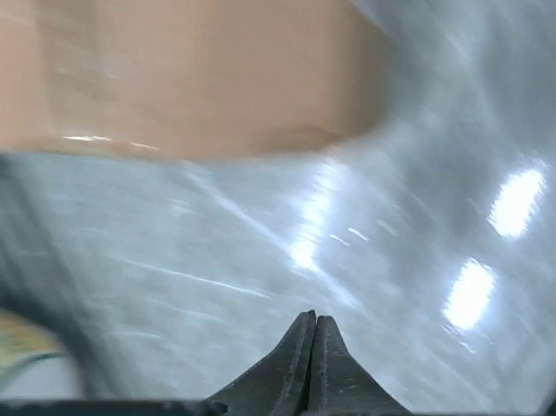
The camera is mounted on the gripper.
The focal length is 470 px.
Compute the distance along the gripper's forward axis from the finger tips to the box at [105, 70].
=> Roughly 14.5 centimetres ahead of the tips.
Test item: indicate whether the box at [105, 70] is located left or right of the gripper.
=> I'm going with left.
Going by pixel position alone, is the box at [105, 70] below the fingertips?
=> No.
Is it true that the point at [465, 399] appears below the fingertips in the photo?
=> Yes.
